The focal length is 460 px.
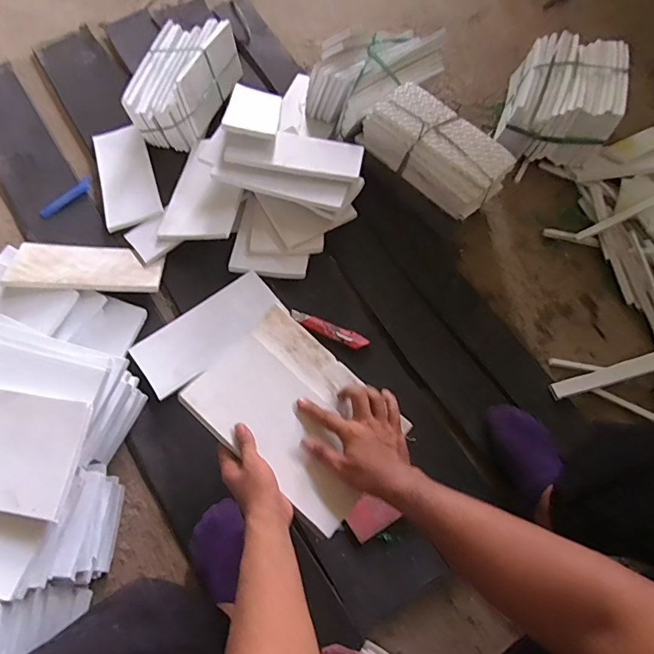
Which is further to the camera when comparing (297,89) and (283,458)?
(297,89)

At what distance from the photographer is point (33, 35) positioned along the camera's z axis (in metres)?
1.212

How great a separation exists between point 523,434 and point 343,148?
63.9 cm

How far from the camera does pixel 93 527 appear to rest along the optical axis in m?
0.618

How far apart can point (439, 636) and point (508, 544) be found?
13.61 inches

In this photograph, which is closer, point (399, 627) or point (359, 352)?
point (399, 627)

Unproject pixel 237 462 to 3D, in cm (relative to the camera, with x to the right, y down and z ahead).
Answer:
(-11.9, 18.1, 58.6)

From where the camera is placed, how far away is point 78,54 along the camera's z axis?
1198 mm

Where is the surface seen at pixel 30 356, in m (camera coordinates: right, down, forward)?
(-0.389, 0.040, 0.574)

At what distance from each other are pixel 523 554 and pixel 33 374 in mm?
595

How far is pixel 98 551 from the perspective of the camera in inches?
25.08

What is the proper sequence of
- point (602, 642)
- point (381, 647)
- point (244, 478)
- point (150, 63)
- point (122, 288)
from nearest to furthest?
point (602, 642) < point (244, 478) < point (381, 647) < point (122, 288) < point (150, 63)

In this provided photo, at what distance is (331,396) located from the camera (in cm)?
64.6

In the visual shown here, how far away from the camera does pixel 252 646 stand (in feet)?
1.257

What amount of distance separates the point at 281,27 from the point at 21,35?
0.679 m

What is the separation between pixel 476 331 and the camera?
0.894 m

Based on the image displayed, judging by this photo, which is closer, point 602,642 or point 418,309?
point 602,642

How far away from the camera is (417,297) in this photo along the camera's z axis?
0.916 metres

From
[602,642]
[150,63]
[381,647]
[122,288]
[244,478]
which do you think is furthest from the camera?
[150,63]

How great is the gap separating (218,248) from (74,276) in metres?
0.276

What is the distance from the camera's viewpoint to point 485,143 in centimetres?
92.0

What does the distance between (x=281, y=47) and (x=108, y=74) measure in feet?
1.454

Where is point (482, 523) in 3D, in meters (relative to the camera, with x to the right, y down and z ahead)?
(0.158, 0.202, 0.462)
